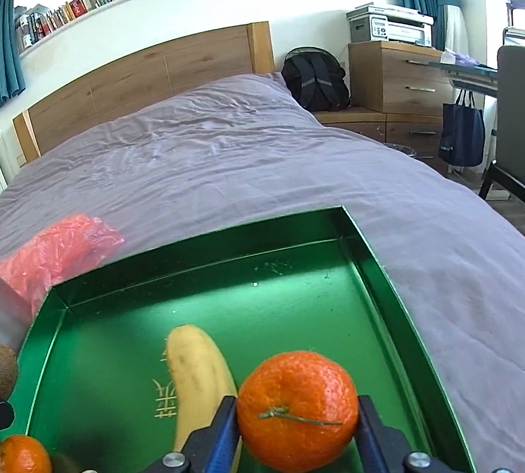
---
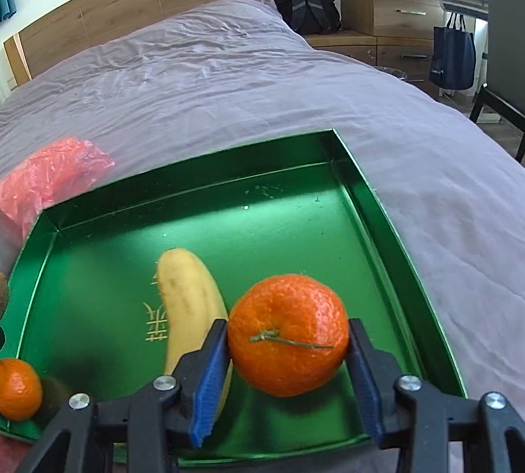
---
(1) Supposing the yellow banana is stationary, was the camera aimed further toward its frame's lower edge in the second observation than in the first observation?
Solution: yes
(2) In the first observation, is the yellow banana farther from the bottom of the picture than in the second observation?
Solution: no
